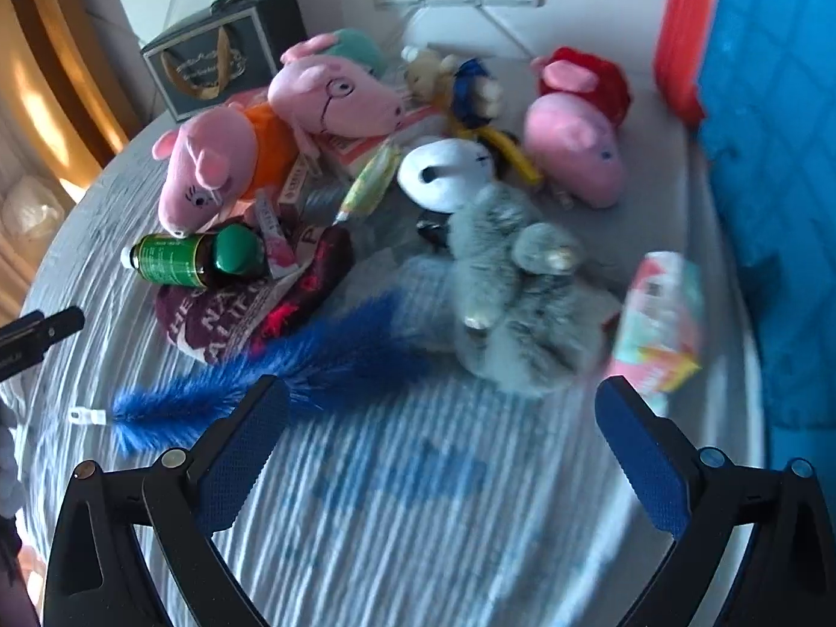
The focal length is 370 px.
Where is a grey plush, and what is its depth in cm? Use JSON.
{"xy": [528, 330], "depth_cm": 22.4}
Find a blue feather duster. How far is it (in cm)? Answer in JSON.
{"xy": [345, 363], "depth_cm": 23.9}
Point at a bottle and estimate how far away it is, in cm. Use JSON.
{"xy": [217, 259], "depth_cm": 26.9}
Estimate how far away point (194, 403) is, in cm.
23.3
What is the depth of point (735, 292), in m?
0.26
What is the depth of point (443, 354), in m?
0.27
